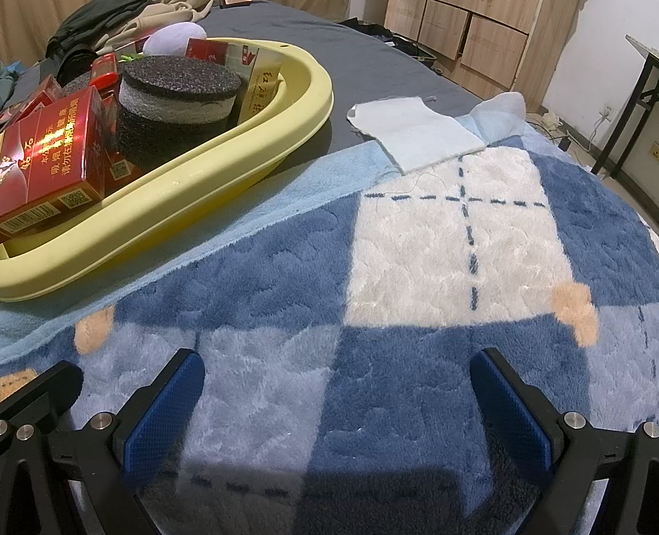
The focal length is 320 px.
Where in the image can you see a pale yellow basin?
(207, 174)

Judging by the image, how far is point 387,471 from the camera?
138 millimetres

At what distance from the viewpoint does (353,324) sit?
186mm

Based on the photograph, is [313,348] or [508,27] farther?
[508,27]

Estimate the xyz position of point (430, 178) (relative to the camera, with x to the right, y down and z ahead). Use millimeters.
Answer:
(84, -73, 262)

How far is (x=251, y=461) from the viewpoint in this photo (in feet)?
0.459

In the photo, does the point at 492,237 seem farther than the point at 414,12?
No

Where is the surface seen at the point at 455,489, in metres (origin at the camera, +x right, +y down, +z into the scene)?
(0.062, 0.110, 0.130)

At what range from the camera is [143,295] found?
0.172 meters

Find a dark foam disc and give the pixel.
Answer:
[176, 106]

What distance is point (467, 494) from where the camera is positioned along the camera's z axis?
12.7 centimetres

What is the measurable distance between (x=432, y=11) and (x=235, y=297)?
202.7 cm

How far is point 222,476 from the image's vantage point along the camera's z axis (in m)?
0.133

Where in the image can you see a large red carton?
[39,164]

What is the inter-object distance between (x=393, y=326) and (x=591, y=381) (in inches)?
5.54

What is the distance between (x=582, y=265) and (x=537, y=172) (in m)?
0.113

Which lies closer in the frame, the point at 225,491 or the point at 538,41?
the point at 225,491

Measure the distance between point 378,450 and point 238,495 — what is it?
72 mm

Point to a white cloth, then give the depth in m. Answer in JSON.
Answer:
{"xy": [412, 137], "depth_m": 0.293}

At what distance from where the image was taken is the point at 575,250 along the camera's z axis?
219 millimetres

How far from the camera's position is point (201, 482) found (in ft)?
0.423
